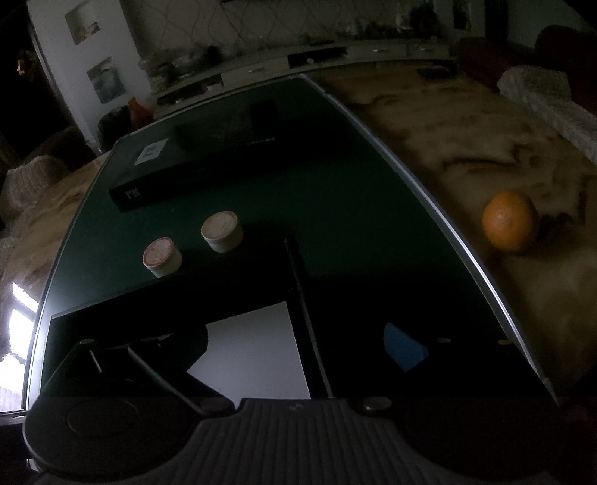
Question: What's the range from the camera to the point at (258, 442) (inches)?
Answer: 1.7

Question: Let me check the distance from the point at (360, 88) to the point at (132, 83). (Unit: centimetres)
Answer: 186.2

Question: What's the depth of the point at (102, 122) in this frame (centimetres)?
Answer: 148.6

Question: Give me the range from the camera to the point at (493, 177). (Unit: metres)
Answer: 0.303

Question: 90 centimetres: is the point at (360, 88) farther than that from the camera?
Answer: No

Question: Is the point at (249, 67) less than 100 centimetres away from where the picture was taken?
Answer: No

